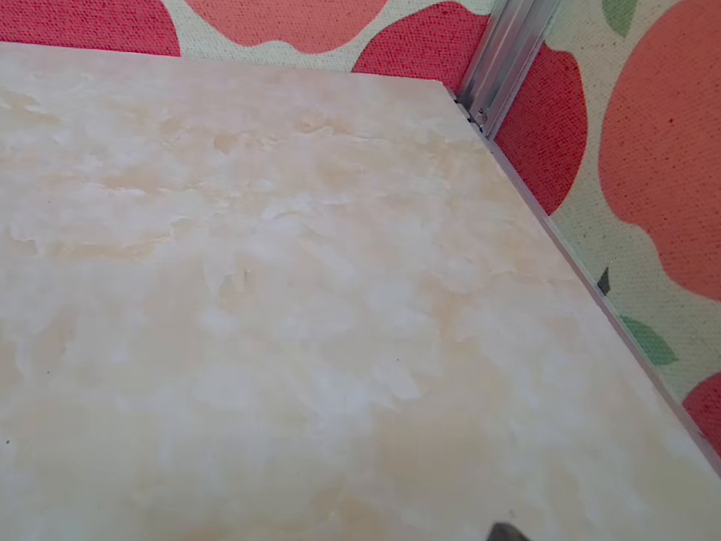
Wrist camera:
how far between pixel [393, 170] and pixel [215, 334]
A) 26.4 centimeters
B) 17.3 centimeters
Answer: B
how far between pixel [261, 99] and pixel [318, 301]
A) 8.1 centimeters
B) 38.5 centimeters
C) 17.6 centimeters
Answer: C
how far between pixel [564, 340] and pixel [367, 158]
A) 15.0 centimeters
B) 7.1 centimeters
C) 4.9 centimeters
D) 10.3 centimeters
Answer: A
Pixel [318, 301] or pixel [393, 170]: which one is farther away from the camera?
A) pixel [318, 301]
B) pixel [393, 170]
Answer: B
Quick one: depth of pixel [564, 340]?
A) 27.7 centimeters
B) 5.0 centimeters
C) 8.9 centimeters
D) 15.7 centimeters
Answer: A
